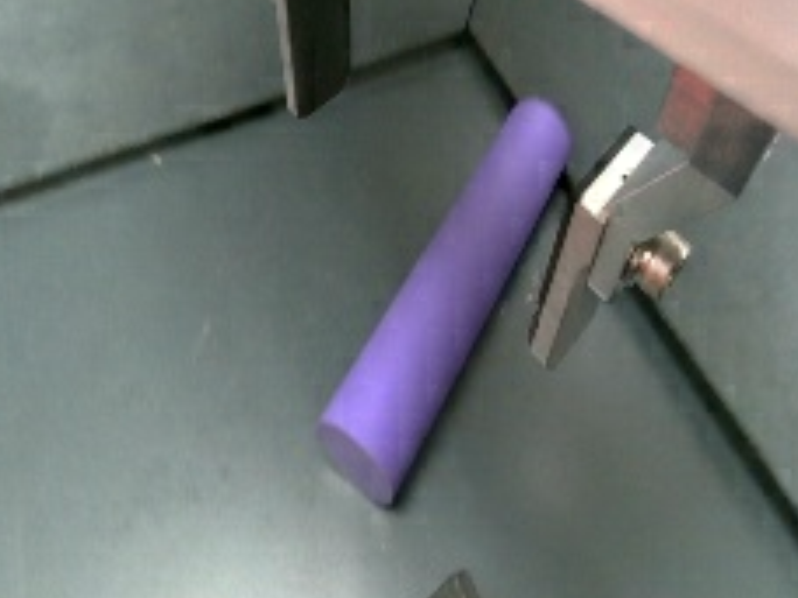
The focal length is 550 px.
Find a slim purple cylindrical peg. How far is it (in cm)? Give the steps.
Position in the image: (376, 424)
Edge pixels: (410, 276), (485, 315)
Apparent span = √((485 - 410)² + (315 - 276)²) = 85 px
Actual span ≈ 3.0 cm
Distance = focal length × actual span / apparent span = 550 × 3.0 / 85 = 19.4 cm
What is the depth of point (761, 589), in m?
0.187
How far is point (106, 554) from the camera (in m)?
0.188
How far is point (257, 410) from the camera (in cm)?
21.4
